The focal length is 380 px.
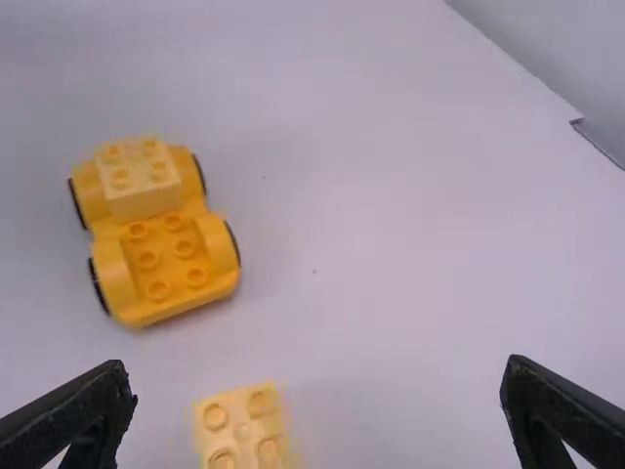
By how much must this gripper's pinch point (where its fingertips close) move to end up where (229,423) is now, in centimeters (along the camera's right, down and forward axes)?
(-3.1, 3.1, 4.1)

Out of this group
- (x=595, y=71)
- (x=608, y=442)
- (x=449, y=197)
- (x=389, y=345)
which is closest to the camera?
(x=608, y=442)

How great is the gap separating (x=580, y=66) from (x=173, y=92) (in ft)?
1.237

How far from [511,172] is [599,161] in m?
0.096

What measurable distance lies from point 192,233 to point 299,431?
0.098 meters

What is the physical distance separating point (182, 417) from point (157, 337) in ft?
0.120

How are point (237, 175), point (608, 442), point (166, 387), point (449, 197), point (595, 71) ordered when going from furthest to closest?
point (595, 71) → point (449, 197) → point (237, 175) → point (166, 387) → point (608, 442)

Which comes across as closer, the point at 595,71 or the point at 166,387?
the point at 166,387

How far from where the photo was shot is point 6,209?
7.62 inches

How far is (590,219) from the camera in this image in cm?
27.1

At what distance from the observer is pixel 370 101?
306mm

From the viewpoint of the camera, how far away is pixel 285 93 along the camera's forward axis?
0.291 metres

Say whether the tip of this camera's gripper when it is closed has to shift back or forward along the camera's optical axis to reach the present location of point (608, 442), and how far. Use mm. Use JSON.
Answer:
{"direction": "back", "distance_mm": 33}

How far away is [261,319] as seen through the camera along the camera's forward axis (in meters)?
0.183

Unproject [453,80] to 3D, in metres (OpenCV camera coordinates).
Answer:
(0.128, -0.146, 0.350)

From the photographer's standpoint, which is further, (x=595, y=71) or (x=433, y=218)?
(x=595, y=71)

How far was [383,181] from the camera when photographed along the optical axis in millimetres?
254

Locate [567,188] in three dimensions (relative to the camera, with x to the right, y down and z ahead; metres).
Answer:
(0.192, -0.039, 0.287)

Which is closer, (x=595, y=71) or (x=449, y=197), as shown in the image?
(x=449, y=197)

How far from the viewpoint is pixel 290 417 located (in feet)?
0.526

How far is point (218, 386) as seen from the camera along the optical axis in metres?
0.163

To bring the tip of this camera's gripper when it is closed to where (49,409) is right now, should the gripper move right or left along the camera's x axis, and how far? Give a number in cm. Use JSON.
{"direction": "left", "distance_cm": 4.8}

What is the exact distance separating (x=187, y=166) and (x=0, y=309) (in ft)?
0.335

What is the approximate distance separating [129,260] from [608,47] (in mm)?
433

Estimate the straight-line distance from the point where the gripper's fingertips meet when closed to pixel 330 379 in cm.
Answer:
8.3

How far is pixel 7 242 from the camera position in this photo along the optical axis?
0.183m

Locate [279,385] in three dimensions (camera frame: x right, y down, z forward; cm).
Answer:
(-1.5, 6.4, 16.7)
